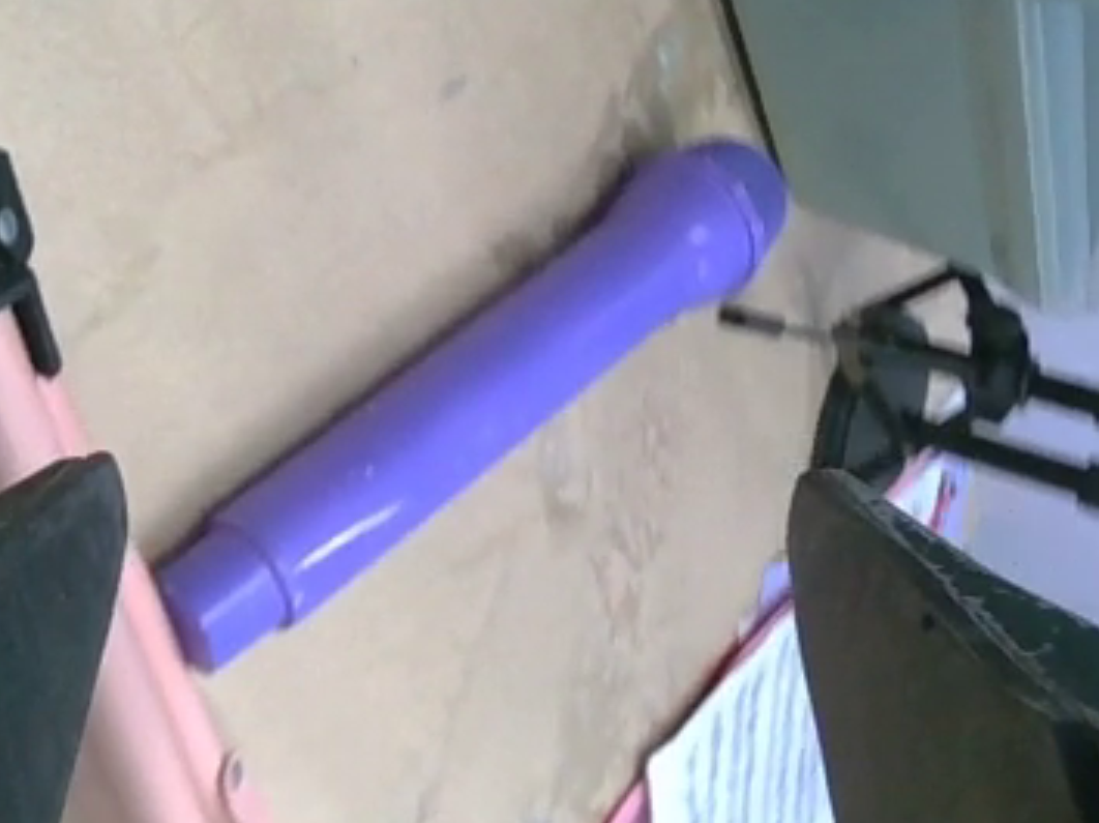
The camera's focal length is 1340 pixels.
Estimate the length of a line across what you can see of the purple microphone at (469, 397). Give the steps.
Physical span: about 3.1 cm
Endpoints: (433, 349), (508, 448)
Apparent span = sqrt((508 - 433)^2 + (448 - 349)^2) = 124 px
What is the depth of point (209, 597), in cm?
28.9
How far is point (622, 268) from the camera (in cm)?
37.5
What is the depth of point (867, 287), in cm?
63.3
